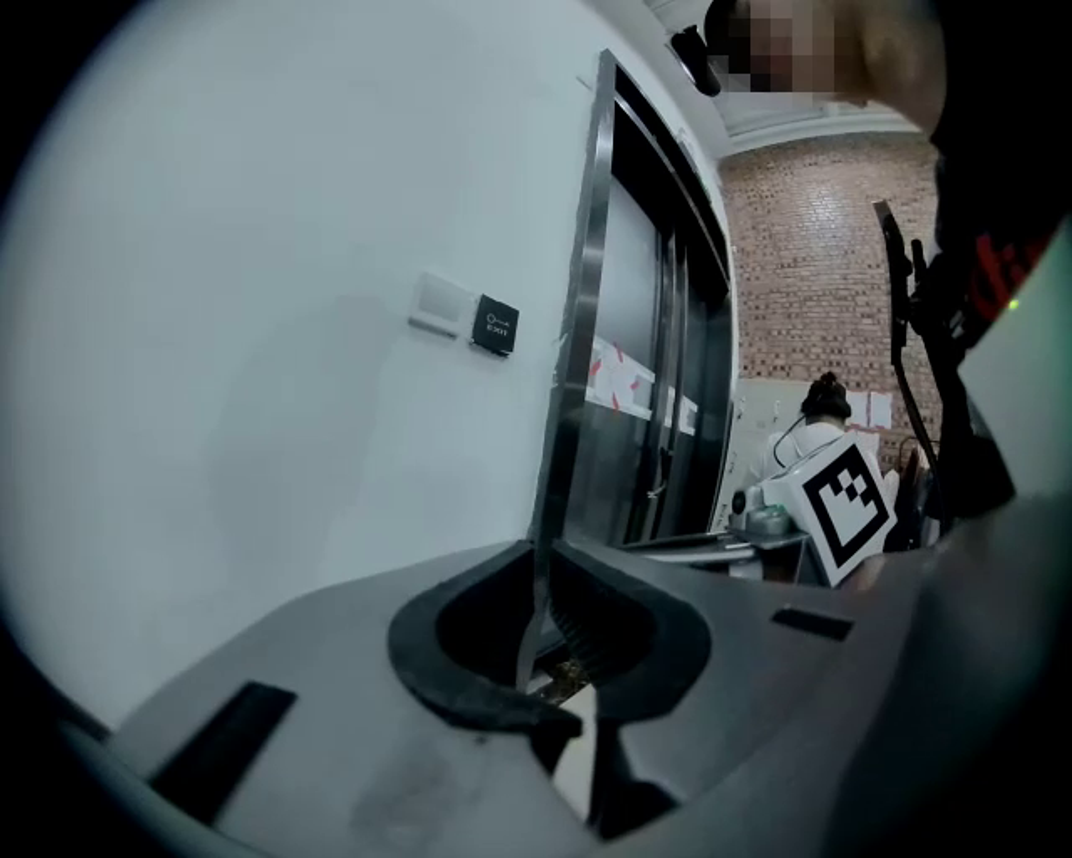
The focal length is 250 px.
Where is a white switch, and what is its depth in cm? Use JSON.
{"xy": [441, 304], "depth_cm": 34.9}
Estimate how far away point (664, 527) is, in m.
1.704
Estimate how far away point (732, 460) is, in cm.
205.3
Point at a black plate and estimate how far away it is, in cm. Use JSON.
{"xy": [493, 324], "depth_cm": 40.7}
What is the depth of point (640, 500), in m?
1.313
